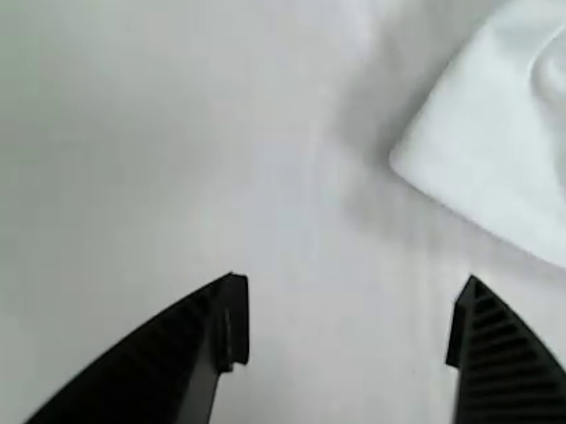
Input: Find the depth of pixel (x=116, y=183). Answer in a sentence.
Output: It's roughly 241 millimeters from the lens.
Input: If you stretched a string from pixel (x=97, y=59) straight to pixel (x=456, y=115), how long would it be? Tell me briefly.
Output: 135 millimeters or so.
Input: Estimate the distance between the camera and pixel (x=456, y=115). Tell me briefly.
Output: Approximately 216 millimeters.
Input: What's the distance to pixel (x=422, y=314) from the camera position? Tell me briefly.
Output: Around 231 millimeters.
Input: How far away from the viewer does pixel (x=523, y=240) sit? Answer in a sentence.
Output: It's 220 millimeters away.
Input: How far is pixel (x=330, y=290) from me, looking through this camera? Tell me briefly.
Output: About 235 millimeters from the camera.
